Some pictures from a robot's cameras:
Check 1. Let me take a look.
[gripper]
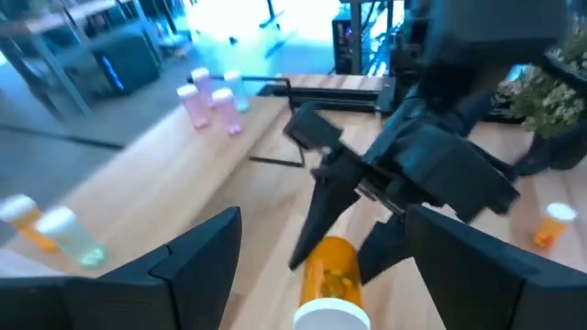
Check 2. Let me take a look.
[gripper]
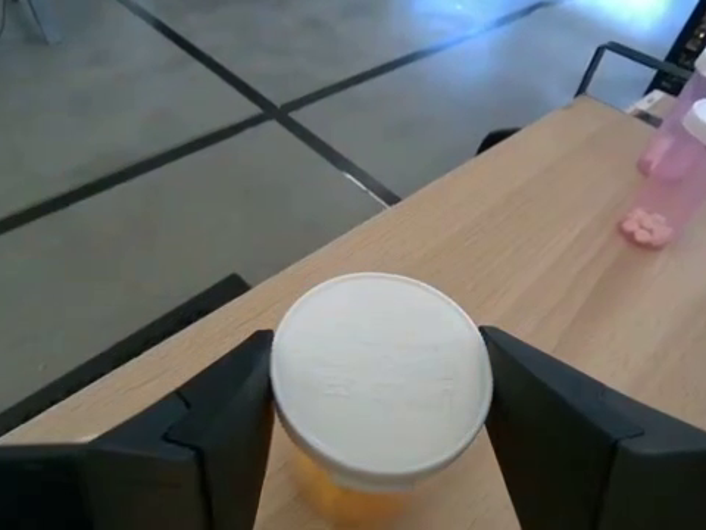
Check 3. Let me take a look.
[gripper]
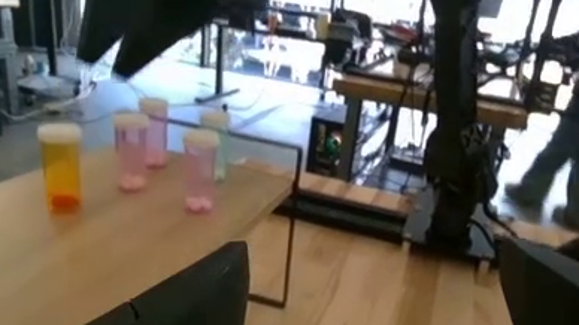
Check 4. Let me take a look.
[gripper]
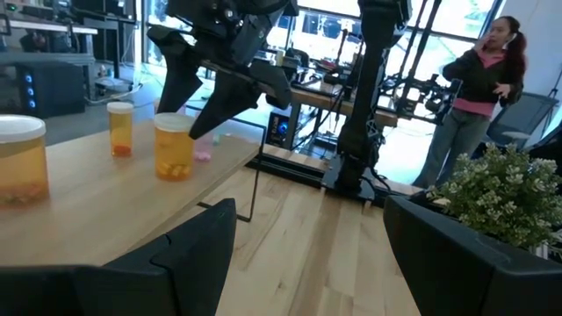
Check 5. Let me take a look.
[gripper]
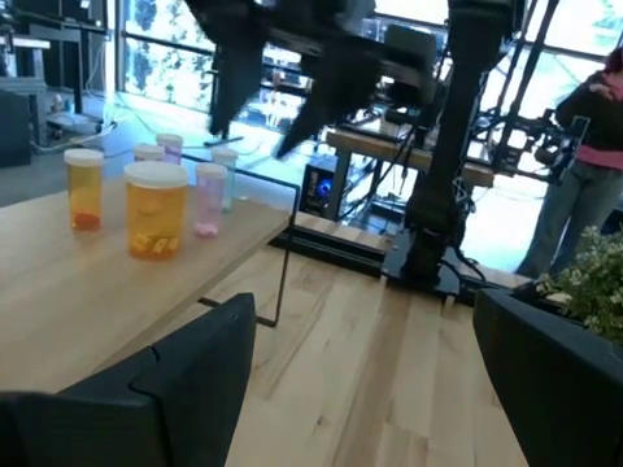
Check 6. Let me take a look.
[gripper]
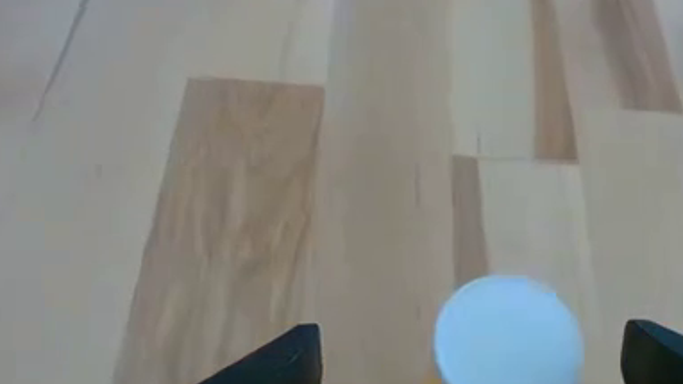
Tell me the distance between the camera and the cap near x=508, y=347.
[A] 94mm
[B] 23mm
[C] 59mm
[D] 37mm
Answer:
A
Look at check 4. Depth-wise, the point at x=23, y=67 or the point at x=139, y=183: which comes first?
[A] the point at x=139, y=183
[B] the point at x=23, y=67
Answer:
A
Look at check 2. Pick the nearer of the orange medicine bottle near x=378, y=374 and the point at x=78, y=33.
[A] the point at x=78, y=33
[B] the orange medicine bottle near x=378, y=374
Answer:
B
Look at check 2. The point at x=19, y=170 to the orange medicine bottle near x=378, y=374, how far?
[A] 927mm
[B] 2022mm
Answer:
B
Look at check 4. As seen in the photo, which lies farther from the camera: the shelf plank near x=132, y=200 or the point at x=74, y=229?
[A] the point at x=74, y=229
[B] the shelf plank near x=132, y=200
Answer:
B
